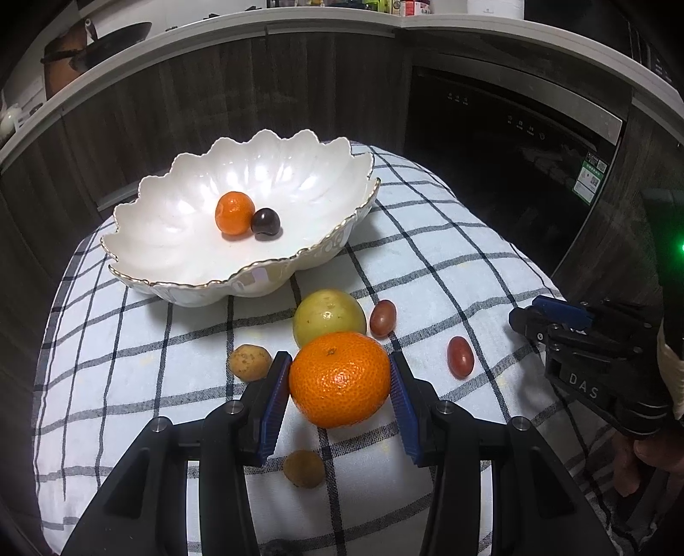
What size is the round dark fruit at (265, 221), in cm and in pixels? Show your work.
True span ≈ 2.6 cm
Edge pixels: (264, 234), (268, 207)
Span in pixels = √((268 − 264)² + (234 − 207)²) = 27 px
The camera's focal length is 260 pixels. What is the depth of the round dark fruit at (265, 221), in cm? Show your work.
Distance = focal length × true span ÷ span in pixels = 260 × 2.6 ÷ 27 = 25.0 cm
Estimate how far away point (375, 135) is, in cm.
72.0
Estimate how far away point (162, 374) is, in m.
0.163
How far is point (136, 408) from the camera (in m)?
0.141
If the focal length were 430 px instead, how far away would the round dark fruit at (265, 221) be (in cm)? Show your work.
Distance = focal length × true span ÷ span in pixels = 430 × 2.6 ÷ 27 = 41.4 cm
